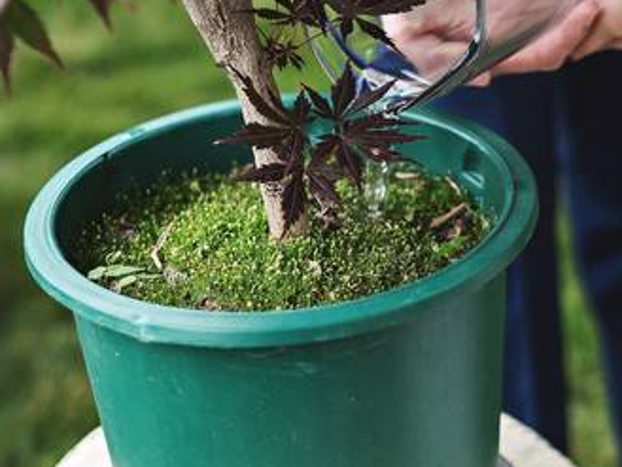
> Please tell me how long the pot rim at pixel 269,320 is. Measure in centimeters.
I'd guess 28.4 centimetres.
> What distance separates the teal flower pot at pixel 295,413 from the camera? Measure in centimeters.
Maybe 120.3 centimetres.
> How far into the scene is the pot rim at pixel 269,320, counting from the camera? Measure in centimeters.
The pot rim at pixel 269,320 sits about 116.2 centimetres away.
